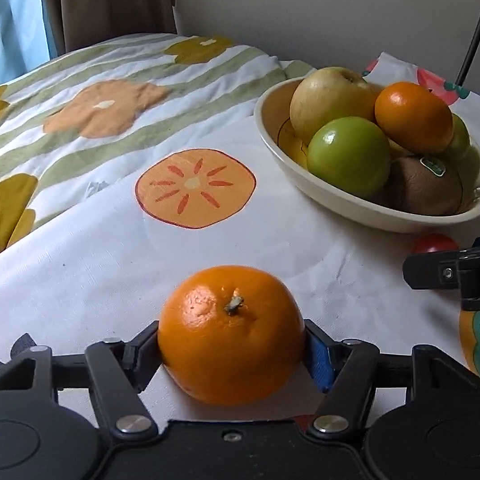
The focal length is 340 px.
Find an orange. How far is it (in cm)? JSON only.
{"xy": [231, 336], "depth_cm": 11.1}
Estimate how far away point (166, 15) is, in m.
1.134
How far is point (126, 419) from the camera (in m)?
0.063
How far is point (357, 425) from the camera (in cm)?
6.1
